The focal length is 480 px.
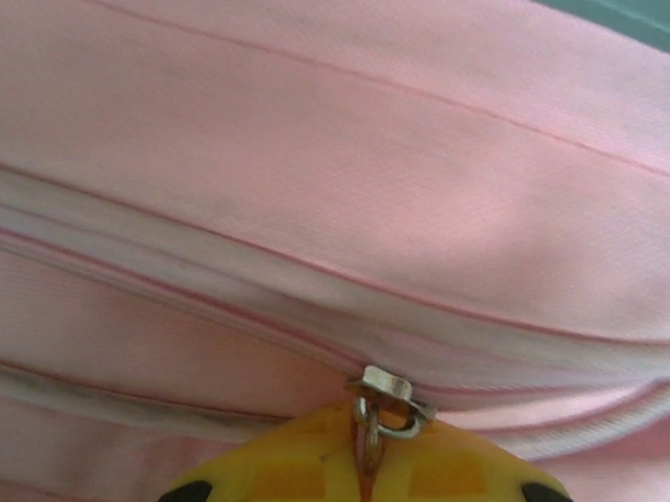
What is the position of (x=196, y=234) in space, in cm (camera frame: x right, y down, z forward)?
(-2.5, -0.3, 8.8)

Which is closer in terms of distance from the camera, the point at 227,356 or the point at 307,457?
the point at 307,457

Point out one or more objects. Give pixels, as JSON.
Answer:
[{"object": "backpack", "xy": [330, 146]}, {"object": "zip track", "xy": [185, 295]}]

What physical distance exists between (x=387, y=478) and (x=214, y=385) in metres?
0.04

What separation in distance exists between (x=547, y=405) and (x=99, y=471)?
91 millimetres

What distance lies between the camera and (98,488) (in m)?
0.10

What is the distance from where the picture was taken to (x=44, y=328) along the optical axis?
0.09 metres

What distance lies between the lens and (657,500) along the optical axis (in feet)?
0.34

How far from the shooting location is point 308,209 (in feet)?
0.28

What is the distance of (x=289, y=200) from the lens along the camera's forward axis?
0.285 ft

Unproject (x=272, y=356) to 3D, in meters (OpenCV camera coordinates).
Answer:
(-0.012, 0.021, 0.094)

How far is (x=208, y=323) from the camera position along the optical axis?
0.310 ft

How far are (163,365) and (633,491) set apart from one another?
0.10m

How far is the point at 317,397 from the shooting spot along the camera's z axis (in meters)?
0.10

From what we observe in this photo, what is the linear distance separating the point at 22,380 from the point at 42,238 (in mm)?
29

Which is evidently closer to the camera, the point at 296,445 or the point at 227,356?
the point at 296,445

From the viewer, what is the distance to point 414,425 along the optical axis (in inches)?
3.16
